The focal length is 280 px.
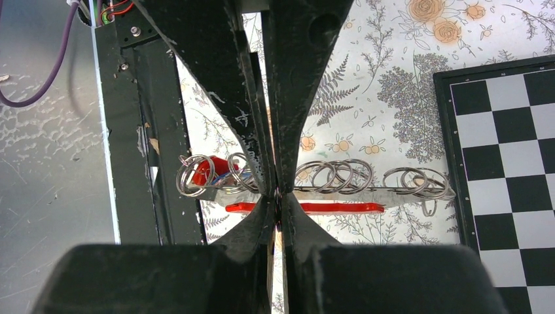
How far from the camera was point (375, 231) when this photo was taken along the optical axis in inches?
12.82

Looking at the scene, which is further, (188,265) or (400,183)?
(400,183)

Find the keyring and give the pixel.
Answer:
[341,177]

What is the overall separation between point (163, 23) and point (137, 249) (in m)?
0.050

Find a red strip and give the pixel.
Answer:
[341,208]

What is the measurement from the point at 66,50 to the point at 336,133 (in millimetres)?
442

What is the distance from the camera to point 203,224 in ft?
1.213

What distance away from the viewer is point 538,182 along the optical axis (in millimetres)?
282

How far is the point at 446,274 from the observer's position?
0.031 m

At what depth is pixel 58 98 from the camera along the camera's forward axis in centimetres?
43.5

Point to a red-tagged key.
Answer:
[205, 171]

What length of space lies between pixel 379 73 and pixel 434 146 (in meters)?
0.109

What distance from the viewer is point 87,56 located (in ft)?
1.423

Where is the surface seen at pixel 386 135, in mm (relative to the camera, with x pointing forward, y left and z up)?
(336, -126, 30)

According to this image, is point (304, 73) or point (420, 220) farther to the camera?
point (420, 220)

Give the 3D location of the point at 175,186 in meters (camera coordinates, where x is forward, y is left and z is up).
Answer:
(0.379, 0.140, -0.036)

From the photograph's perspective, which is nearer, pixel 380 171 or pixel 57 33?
pixel 380 171

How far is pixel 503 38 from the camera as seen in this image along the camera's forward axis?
32.2 cm

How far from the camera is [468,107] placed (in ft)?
0.996

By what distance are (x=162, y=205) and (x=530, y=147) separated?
432 millimetres
